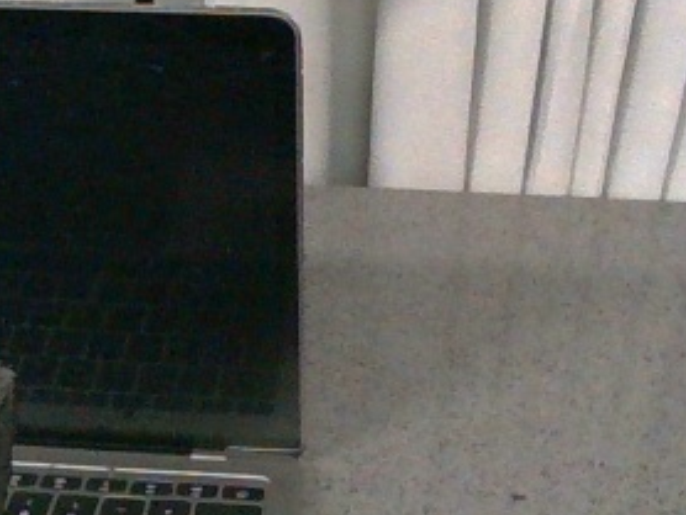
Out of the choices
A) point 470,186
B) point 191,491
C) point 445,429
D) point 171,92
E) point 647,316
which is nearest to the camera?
point 171,92

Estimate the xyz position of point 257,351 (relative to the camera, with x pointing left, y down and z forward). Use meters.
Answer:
(0.034, 0.037, 0.393)

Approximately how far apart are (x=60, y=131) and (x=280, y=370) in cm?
13.4

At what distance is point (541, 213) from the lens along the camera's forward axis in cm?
61.0

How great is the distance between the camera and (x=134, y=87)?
1.030ft

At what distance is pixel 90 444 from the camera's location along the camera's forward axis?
437mm

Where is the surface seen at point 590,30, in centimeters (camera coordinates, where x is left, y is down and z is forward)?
(-14.2, -13.1, 55.8)

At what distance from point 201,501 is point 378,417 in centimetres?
9.4

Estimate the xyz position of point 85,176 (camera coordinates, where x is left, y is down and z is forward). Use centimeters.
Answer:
(9.0, -2.9, 33.9)

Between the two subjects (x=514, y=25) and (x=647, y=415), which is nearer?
(x=647, y=415)

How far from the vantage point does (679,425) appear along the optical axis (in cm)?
46.4

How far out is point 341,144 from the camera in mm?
641

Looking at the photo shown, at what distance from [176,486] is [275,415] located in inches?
2.02

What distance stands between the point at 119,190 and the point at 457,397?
0.209 metres

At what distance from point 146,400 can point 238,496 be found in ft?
0.181

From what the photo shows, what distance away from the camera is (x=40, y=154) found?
0.333 metres

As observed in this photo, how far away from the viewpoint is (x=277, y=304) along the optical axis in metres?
0.375

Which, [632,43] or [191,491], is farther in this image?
[632,43]

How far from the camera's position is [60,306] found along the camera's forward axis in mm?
380

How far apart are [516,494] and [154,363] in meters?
0.163

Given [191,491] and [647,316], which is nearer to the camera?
[191,491]

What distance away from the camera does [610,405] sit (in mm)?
474

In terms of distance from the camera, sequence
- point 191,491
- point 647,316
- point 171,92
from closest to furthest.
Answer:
point 171,92
point 191,491
point 647,316
